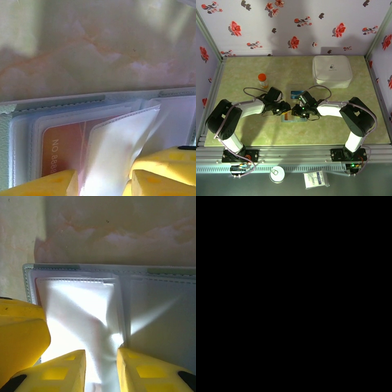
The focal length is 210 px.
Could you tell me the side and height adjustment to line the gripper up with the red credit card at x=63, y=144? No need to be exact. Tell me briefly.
I'd say 2 cm left and 1 cm up.

